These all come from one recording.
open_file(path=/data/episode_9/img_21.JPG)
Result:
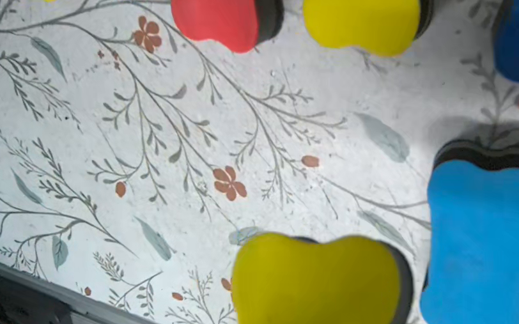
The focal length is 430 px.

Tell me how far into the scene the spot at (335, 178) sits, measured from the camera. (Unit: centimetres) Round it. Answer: 18 cm.
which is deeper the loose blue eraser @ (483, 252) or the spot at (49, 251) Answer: The spot at (49, 251).
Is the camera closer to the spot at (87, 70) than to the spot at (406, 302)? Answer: No.
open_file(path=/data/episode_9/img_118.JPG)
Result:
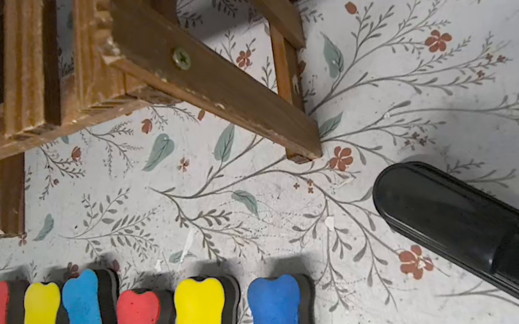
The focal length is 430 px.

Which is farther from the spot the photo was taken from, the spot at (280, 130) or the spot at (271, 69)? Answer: The spot at (271, 69).
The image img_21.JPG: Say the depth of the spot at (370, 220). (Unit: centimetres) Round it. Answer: 18 cm.
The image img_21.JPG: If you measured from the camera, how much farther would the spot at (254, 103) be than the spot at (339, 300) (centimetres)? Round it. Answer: 10 cm.
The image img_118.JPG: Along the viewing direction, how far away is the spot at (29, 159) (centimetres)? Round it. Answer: 43 cm.
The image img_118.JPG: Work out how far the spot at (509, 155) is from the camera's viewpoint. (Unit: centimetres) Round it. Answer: 22 cm.
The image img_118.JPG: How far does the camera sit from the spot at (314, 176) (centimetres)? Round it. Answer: 28 cm.
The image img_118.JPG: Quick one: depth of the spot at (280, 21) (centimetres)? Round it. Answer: 27 cm.
